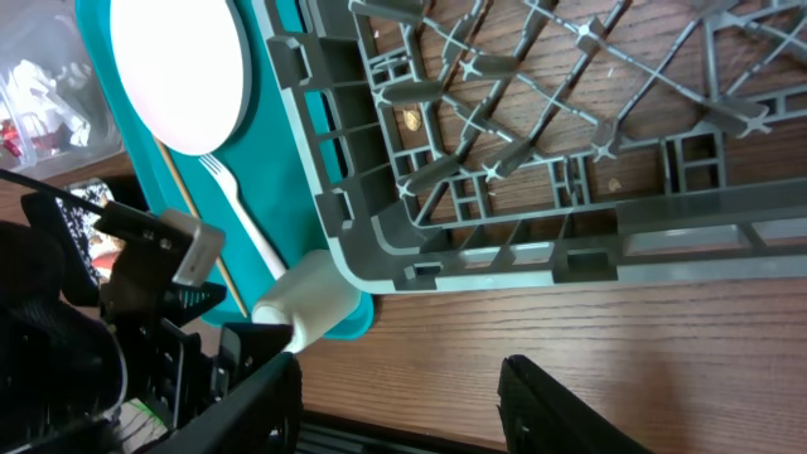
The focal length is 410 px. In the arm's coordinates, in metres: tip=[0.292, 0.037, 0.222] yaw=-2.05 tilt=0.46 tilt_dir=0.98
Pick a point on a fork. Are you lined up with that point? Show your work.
Fork: at (220, 172)
Where the gripper would land: (545, 168)
Error right in the picture ≈ -0.324 m
Error up in the picture ≈ -0.040 m
Picture right, in the arm's axes = (cos(yaw), sin(yaw)) = (cos(-2.05), sin(-2.05)) = (-0.461, -0.887)
Picture up, in the arm's axes = (-sin(yaw), cos(yaw)) = (0.887, -0.461)
Move = error right × picture right + error up × picture up = -0.324 × (-0.461, -0.887) + (-0.040) × (0.887, -0.461) = (0.114, 0.306) m
Goal = tip + move = (0.292, 0.037) + (0.114, 0.306) = (0.406, 0.343) m
Length of the move = √(0.114² + 0.306²) = 0.327 m
Lined up (within 0.02 m)? 0.327 ≥ 0.02, so no
